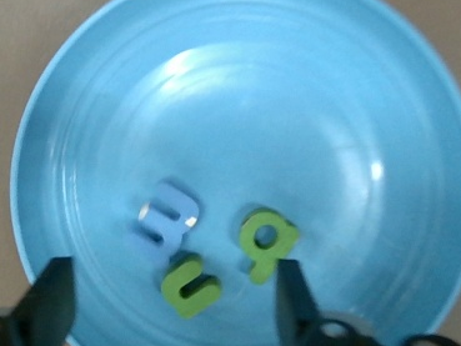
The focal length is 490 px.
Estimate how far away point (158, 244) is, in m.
0.226
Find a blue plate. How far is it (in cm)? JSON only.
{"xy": [300, 96], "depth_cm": 22.0}
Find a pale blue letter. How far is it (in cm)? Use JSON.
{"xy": [169, 215], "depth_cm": 22.7}
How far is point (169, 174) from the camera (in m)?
0.226
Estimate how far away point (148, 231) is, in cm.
22.8
